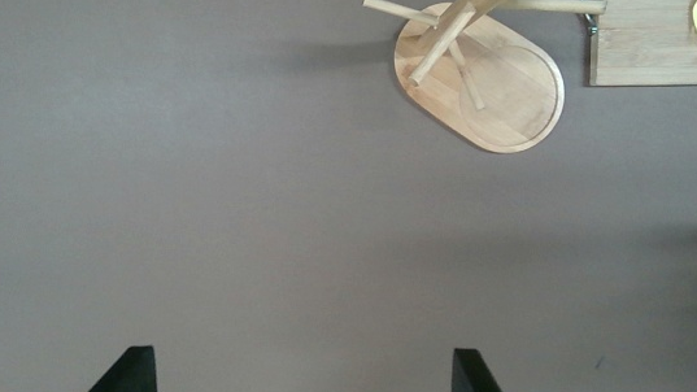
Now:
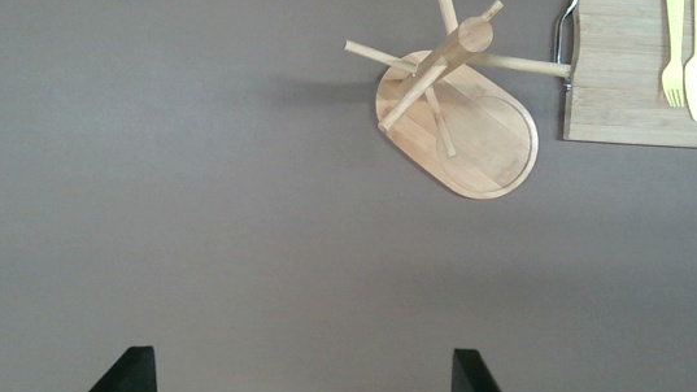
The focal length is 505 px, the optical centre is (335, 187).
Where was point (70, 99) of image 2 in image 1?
[84, 80]
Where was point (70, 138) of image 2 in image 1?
[88, 120]
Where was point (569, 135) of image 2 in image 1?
[596, 81]
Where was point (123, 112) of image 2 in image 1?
[139, 90]
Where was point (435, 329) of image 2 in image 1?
[468, 286]
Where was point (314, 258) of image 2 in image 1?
[342, 224]
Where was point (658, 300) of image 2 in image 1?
[694, 244]
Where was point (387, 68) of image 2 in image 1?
[406, 22]
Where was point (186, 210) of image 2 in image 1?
[210, 185]
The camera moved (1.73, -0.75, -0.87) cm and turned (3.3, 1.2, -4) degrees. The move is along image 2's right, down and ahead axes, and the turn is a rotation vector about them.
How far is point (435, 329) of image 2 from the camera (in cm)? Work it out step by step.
Same point in image 1: (468, 286)
Lens distortion: small
With the camera's turn undone = (468, 286) rotated by (-3.3, -1.2, 4) degrees = (450, 325)
Shift in x = 450 - 435 = 15 px
Pixels from centre = 450 - 335 = 115 px
Depth = (focal length · move right - pixels from centre · move ahead) / shift = (505 · 1.73 - 115 · (-0.87)) / 15 = (873.65 - (-100.05)) / 15 = 973.7 / 15 = 64.9 cm
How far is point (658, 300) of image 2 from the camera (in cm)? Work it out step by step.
Same point in image 1: (694, 244)
Lens distortion: small
With the camera's turn undone = (694, 244) rotated by (-3.3, -1.2, 4) degrees = (676, 297)
Shift in x = 676 - 658 = 18 px
Pixels from centre = 676 - 335 = 341 px
Depth = (focal length · move right - pixels from centre · move ahead) / shift = (505 · 1.73 - 341 · (-0.87)) / 18 = (873.65 - (-296.67)) / 18 = 1170.32 / 18 = 65.0 cm
